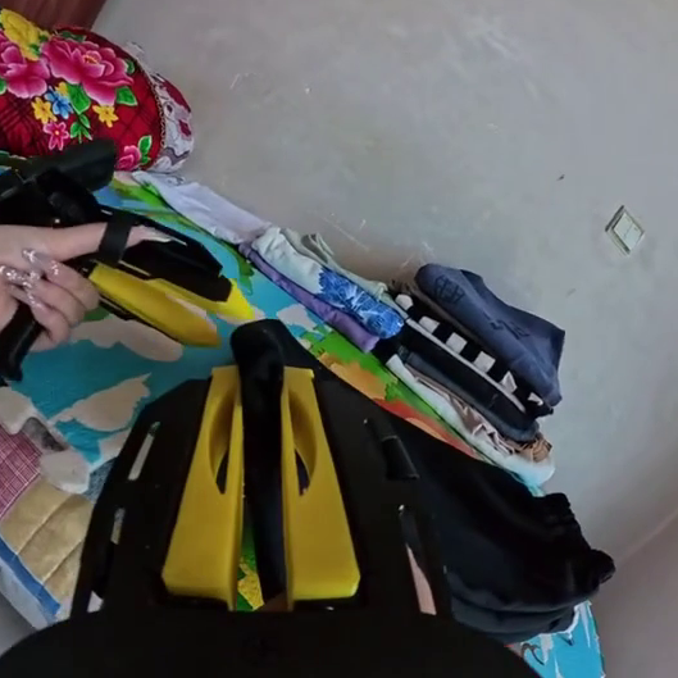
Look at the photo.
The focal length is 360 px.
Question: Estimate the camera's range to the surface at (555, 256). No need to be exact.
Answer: Approx. 127 cm

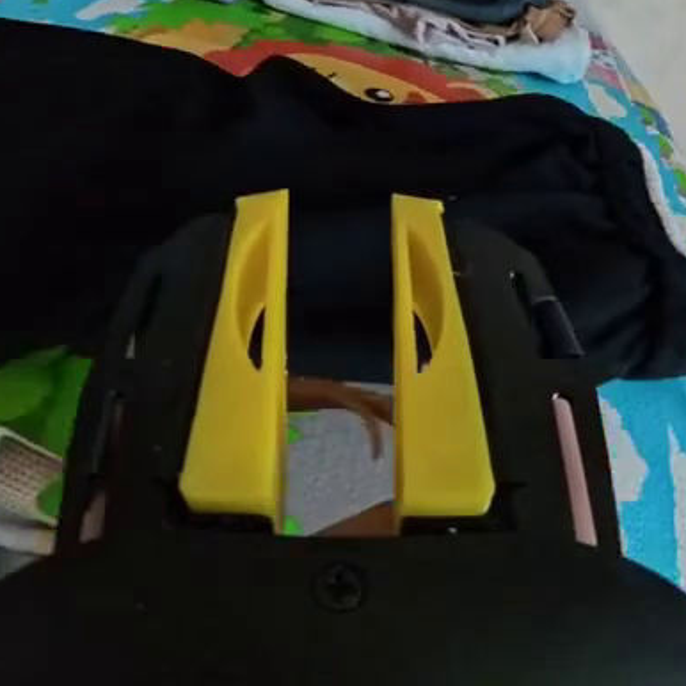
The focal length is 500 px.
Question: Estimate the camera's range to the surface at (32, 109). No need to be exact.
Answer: Approx. 46 cm

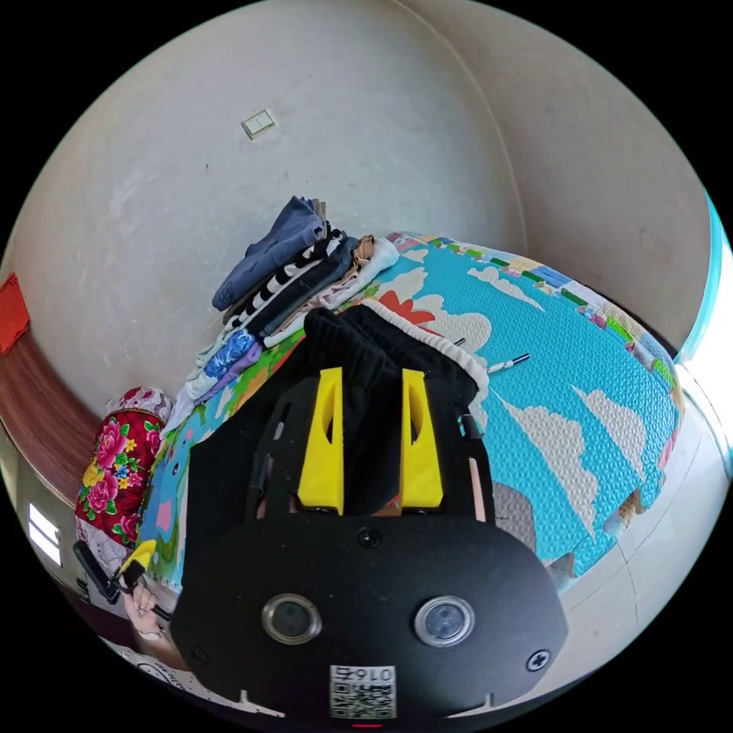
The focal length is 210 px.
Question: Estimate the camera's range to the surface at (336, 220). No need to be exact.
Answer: Approx. 95 cm

